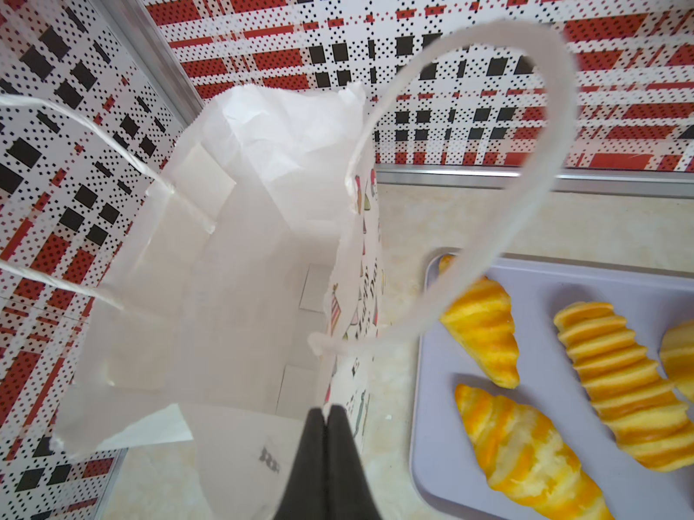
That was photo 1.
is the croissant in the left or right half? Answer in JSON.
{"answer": "right"}
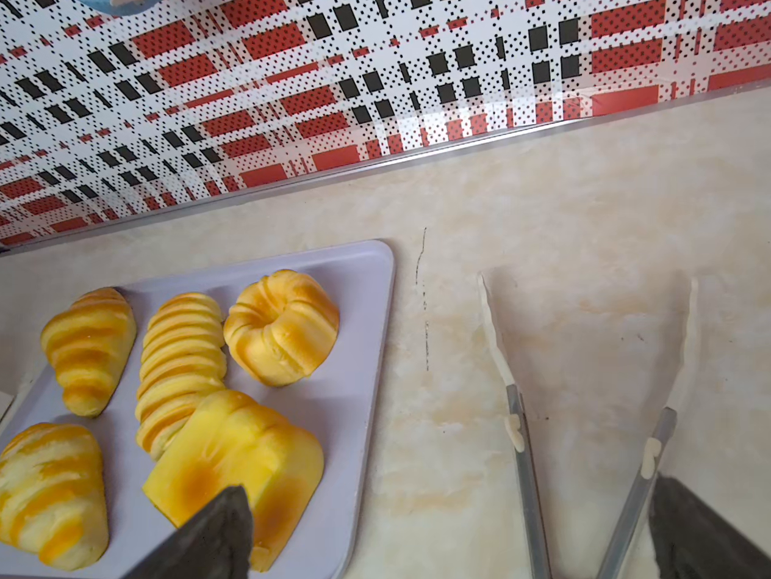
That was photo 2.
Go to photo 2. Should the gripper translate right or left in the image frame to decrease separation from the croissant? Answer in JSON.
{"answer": "left"}
